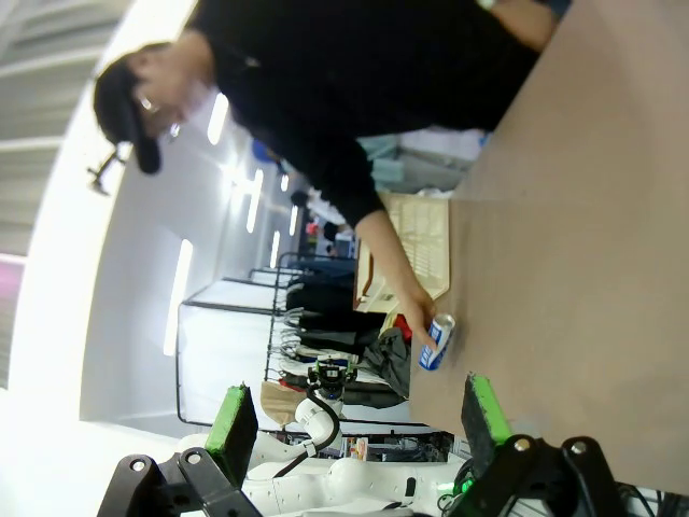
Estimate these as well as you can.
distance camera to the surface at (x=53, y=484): 1.51 meters
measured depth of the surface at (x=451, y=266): 0.96 meters
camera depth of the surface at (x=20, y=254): 1.88 meters
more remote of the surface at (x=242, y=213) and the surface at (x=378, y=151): the surface at (x=242, y=213)
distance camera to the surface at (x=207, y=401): 2.21 meters
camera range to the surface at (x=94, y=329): 1.86 meters
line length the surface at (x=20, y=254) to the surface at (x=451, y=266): 2.44 meters
